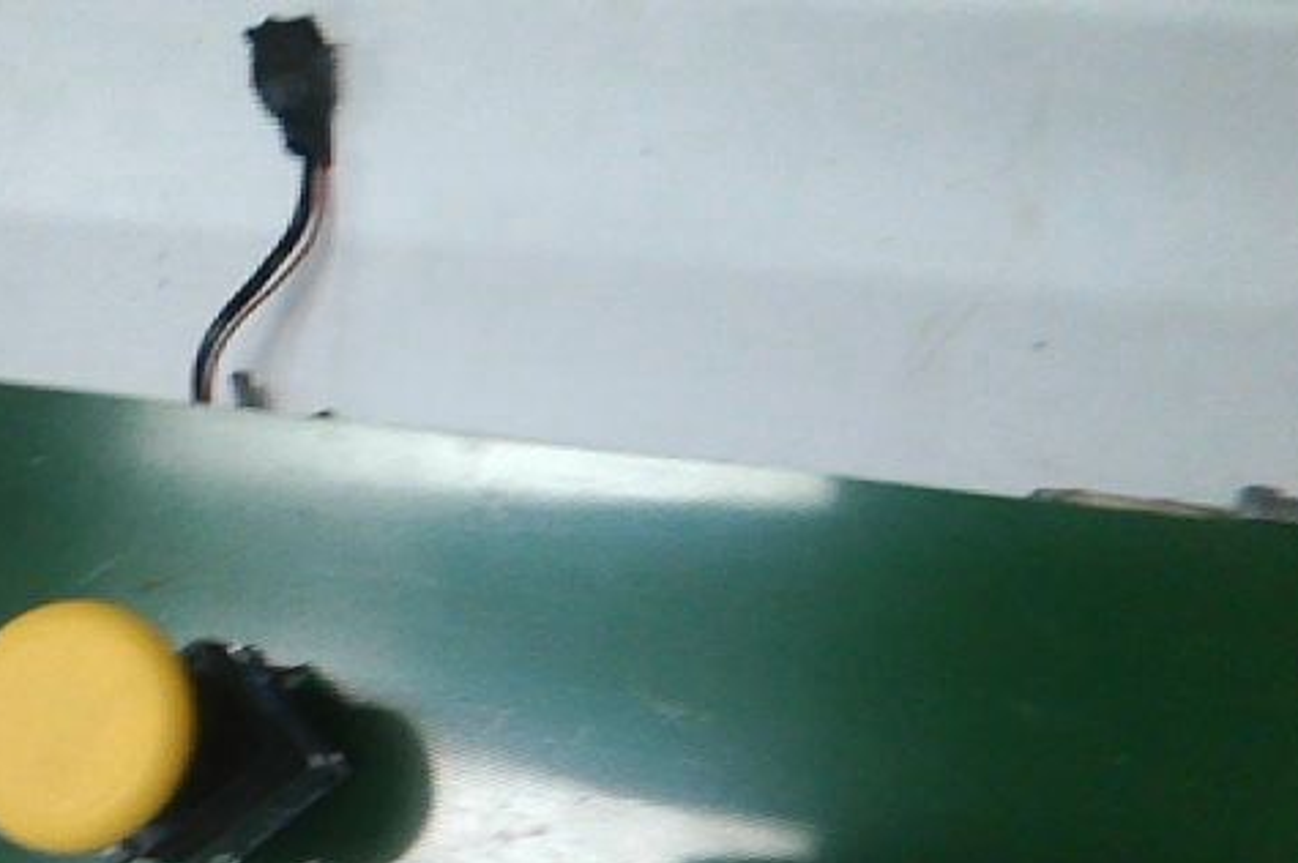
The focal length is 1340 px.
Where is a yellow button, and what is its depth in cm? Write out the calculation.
Position in the image: (72, 722)
Endpoints: (72, 602), (72, 850)
Size in pixels = 850 - 602 = 248 px
True size ≈ 3.3 cm
Depth = focal length * true size / size in pixels = 1340 * 3.3 / 248 = 17.8 cm
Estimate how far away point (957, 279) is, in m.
0.326
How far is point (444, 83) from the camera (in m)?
0.370
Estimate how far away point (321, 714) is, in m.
0.267
